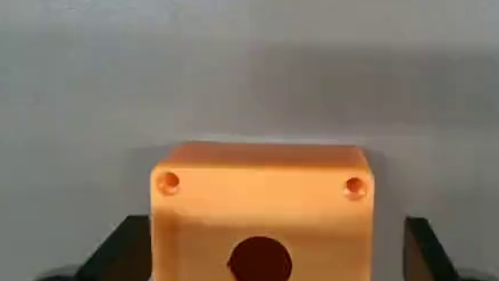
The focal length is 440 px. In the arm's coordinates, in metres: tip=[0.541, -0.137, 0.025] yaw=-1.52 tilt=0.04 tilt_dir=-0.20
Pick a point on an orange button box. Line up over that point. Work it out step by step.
Orange button box: at (262, 244)
Spot straight below the gripper: (279, 224)
Gap right in the picture ≈ -0.005 m
Gap up in the picture ≈ -0.005 m
Picture right, in the arm's axes = (cos(yaw), sin(yaw)) = (cos(-1.52), sin(-1.52)) = (0.051, -0.999)
Picture up, in the arm's axes = (-sin(yaw), cos(yaw)) = (0.999, 0.051)
Move = gap right * picture right + gap up * picture up = -0.005 * (0.051, -0.999) + (-0.005) * (0.999, 0.051) = (-0.005, 0.005) m
New position = tip + move = (0.541, -0.137) + (-0.005, 0.005) = (0.536, -0.132) m
Length of the move = sqrt((-0.005)^2 + 0.005^2) = 0.007 m
Lined up before moving (within 0.02 m)? 0.007 < 0.02, so yes
